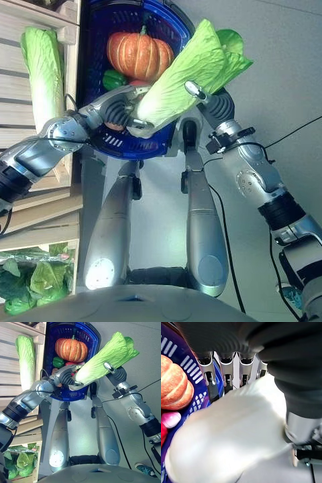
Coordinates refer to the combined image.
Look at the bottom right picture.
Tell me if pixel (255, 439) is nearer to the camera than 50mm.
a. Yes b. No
b
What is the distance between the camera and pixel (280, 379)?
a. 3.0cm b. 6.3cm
b
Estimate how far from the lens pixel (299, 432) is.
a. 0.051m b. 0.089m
b
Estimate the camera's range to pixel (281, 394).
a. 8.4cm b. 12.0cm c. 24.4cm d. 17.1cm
b
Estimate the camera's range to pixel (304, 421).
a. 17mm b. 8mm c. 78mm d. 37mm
c
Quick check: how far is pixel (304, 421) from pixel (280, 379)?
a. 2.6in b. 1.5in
b
